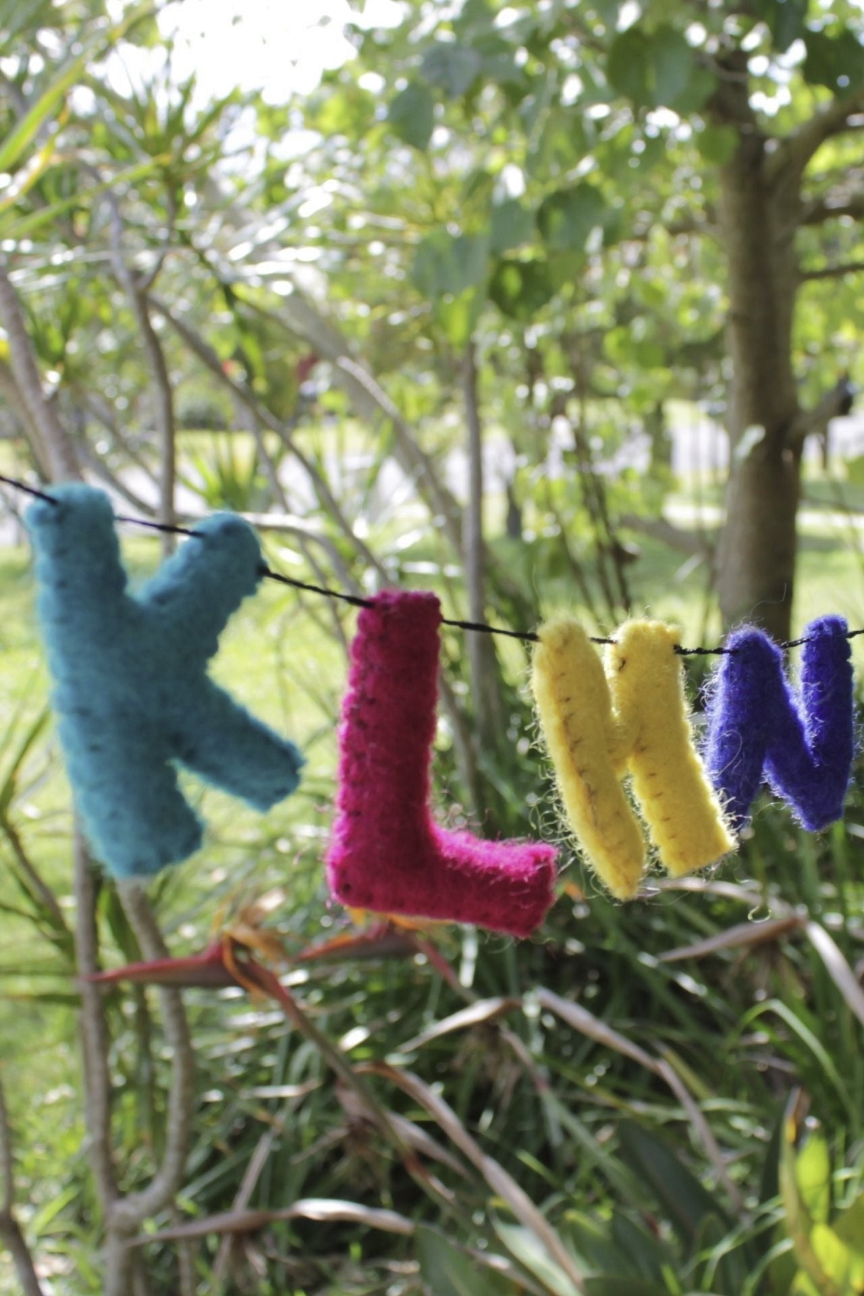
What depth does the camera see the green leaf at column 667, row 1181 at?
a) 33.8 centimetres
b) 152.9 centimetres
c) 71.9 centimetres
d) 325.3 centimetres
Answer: b
